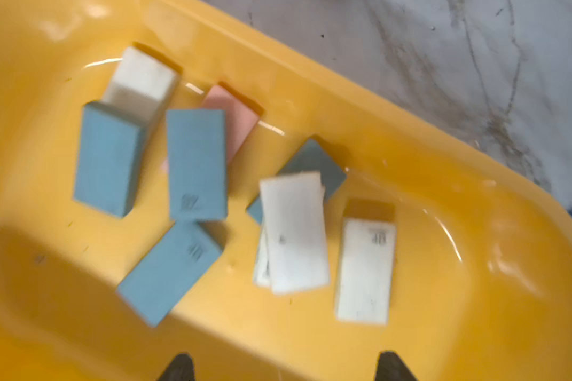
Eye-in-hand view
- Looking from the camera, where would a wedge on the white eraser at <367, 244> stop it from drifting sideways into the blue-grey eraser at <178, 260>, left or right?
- Left
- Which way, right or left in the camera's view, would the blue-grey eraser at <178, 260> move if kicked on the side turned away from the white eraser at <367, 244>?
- Right
